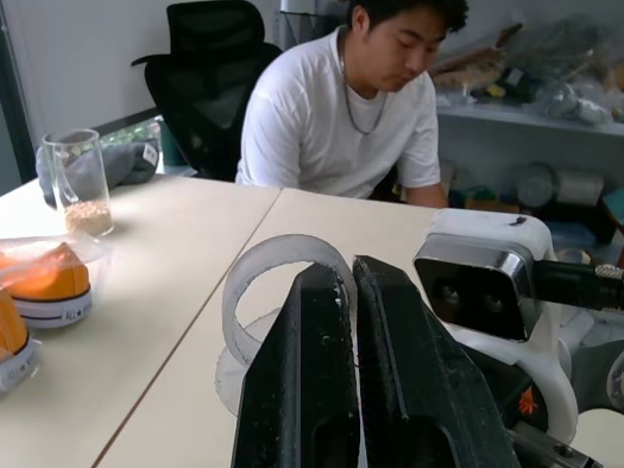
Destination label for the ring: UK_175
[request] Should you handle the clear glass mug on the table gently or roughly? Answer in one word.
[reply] Gently
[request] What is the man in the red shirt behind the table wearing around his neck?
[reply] His shirt is white, not red, and he is wearing a necklace.
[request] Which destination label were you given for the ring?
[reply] UK_175
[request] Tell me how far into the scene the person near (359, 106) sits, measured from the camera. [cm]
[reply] 96.7
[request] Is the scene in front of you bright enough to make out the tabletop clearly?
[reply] Yes, the tabletop is well lit and easy to make out.
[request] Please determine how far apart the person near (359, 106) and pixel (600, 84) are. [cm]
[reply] 98.4
